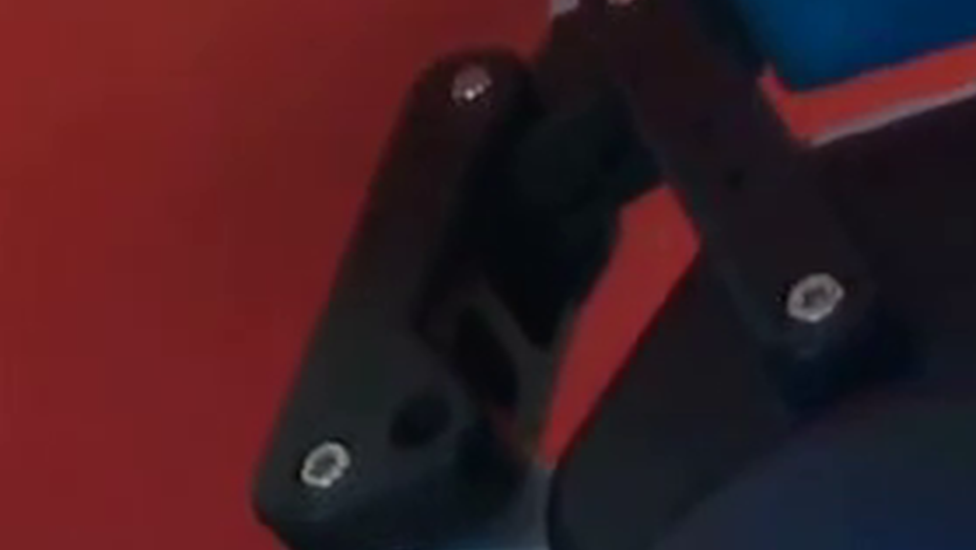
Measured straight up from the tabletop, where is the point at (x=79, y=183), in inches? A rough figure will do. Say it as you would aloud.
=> Zero inches
